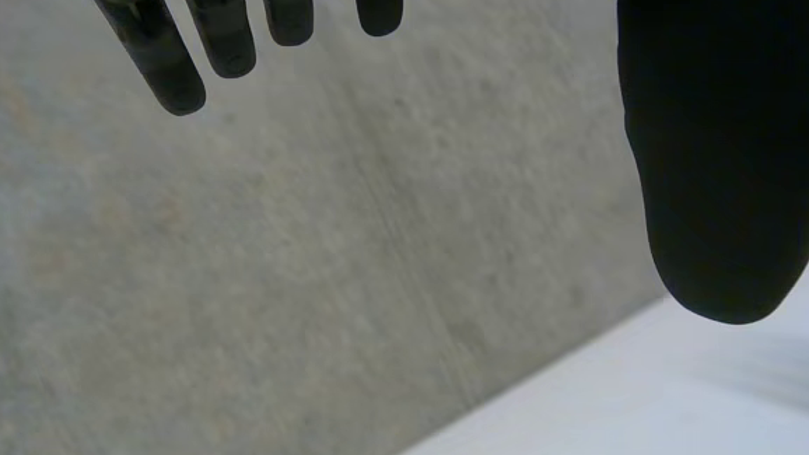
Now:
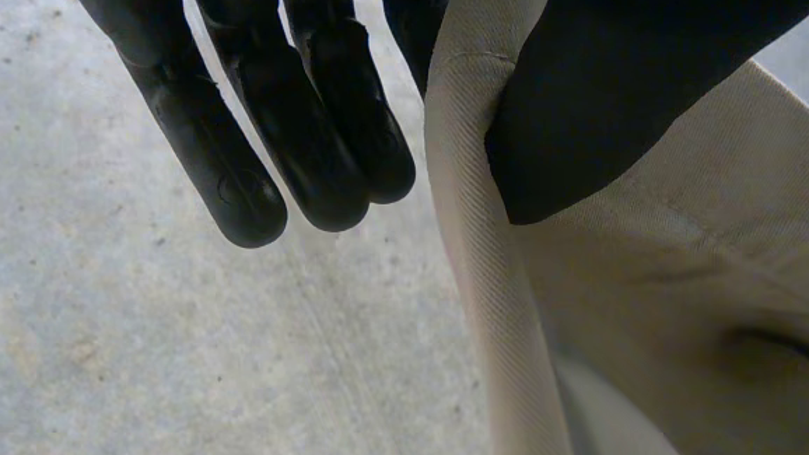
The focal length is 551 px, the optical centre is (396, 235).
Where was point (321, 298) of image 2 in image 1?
[375, 175]
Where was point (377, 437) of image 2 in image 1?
[423, 299]
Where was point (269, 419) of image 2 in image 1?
[330, 280]
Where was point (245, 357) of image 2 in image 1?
[308, 225]
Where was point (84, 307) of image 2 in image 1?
[164, 175]
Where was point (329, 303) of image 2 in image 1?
[383, 179]
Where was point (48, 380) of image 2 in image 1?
[137, 238]
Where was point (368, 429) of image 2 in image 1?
[415, 291]
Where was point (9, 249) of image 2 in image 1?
[93, 119]
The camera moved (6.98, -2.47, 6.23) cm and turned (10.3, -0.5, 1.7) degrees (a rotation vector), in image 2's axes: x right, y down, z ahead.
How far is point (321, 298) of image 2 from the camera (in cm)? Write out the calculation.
Same point in image 1: (375, 175)
Lens distortion: small
With the camera's turn undone = (375, 175) rotated by (-10.3, 0.5, -1.7) degrees = (380, 275)
Disparity in x = 380 − 321 = 59 px
Pixels from centre = 380 − 396 = -16 px
Depth = (focal length × move right − pixels from centre × move ahead) ÷ disparity = (551 × 6.98 − (-16) × 6.23) ÷ 59 = (3845.98 − (-99.68)) ÷ 59 = 3945.66 ÷ 59 = 66.9 cm
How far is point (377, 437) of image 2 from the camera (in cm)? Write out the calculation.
Same point in image 1: (423, 299)
Lens distortion: small
With the camera's turn undone = (423, 299) rotated by (-10.3, 0.5, -1.7) degrees = (432, 402)
Disparity in x = 432 − 377 = 55 px
Pixels from centre = 432 − 396 = 36 px
Depth = (focal length × move right − pixels from centre × move ahead) ÷ disparity = (551 × 6.98 − 36 × 6.23) ÷ 55 = (3845.98 − 224.28) ÷ 55 = 3621.7 ÷ 55 = 65.8 cm
